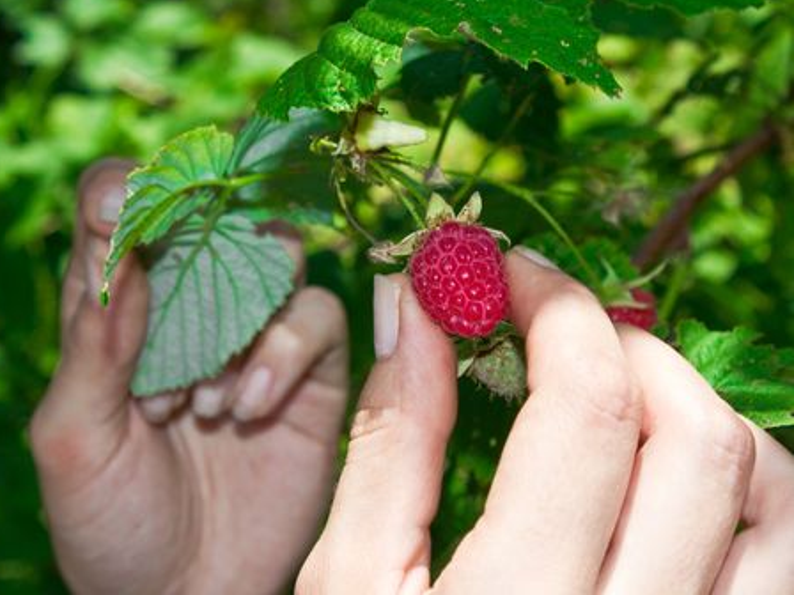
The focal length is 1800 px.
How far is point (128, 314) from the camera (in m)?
0.363
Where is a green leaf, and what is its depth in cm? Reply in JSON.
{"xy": [210, 300], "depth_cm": 35.4}
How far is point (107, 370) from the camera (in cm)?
38.1
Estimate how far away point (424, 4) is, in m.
0.285
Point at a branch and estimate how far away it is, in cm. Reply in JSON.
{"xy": [699, 195], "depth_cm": 39.0}
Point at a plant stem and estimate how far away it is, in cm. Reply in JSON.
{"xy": [546, 218], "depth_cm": 31.9}
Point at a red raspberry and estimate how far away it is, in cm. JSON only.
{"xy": [461, 278], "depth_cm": 28.4}
